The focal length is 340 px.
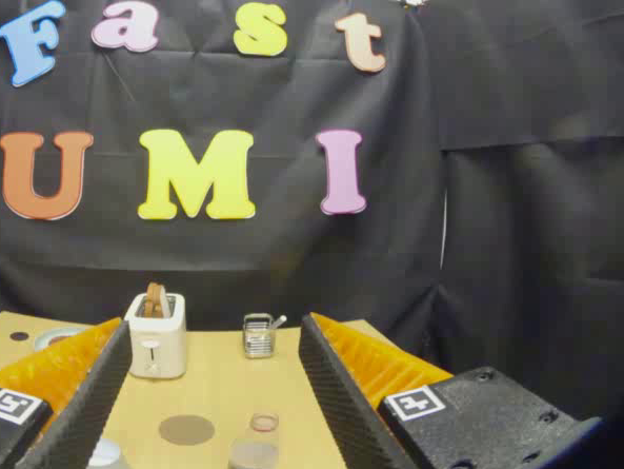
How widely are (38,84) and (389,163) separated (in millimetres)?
1228

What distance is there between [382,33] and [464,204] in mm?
800

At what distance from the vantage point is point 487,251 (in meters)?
1.111

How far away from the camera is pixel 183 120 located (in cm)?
91.6

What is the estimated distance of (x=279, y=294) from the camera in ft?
3.486

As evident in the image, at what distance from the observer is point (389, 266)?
3.924ft

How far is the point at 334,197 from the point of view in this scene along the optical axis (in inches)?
42.81

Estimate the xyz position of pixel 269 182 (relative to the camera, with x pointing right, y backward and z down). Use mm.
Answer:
(-124, -1018, -176)

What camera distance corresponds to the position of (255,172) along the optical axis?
3.284 ft

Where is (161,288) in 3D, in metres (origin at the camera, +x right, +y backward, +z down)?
(-0.318, -0.694, 0.142)

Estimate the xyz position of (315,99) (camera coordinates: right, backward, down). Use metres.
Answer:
(0.030, -1.046, -0.493)

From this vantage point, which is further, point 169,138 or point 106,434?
point 169,138

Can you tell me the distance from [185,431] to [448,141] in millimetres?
1271

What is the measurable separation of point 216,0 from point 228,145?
62.2 cm

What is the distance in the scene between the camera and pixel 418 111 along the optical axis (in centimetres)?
118.2

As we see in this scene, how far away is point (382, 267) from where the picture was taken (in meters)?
1.186

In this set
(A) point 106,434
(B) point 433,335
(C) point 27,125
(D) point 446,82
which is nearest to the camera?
(A) point 106,434

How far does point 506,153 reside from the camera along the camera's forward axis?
0.995m

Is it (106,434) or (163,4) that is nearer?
(106,434)

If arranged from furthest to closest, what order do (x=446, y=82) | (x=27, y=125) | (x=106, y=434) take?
1. (x=446, y=82)
2. (x=27, y=125)
3. (x=106, y=434)

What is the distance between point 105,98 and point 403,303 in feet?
4.230

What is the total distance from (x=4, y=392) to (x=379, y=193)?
1167 millimetres
